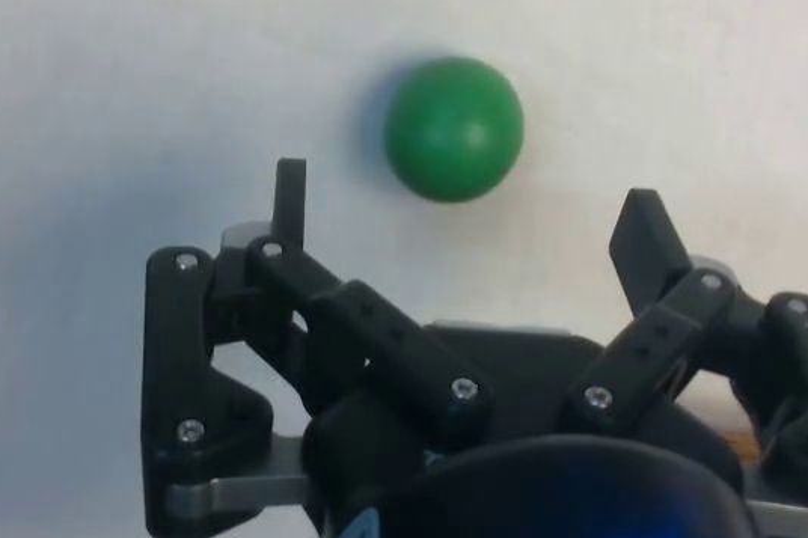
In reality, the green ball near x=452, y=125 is 4 centimeters wide.
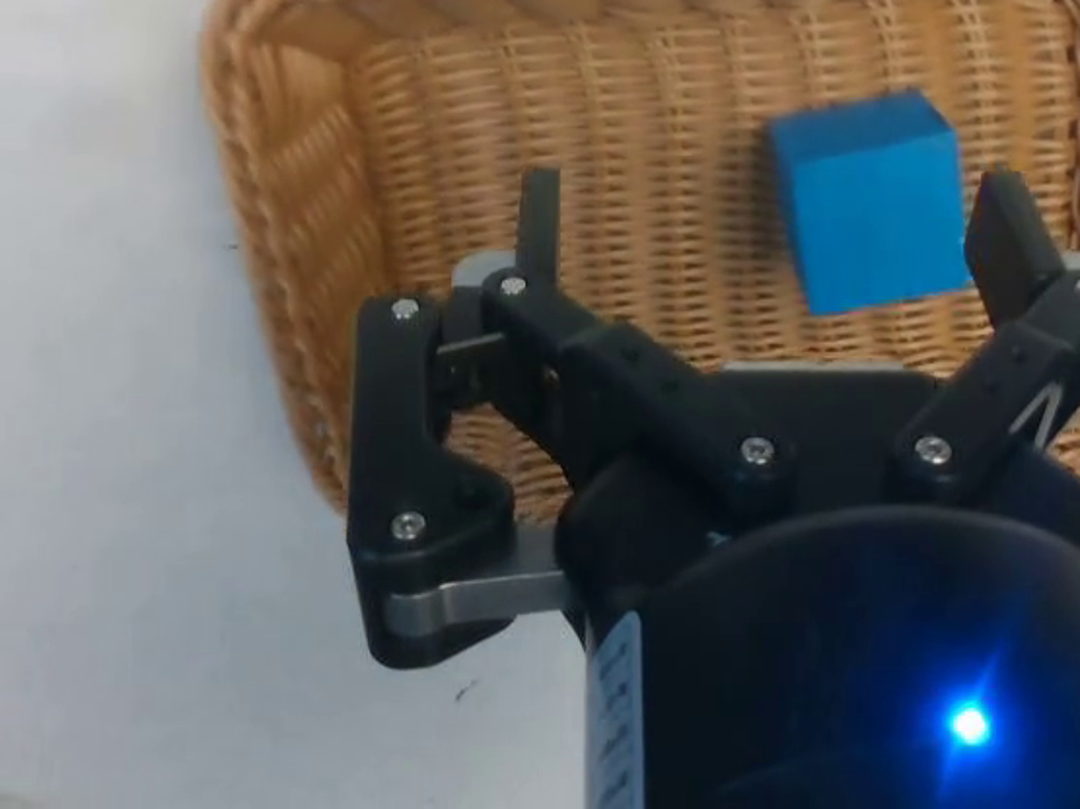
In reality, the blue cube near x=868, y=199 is 5 centimeters wide.
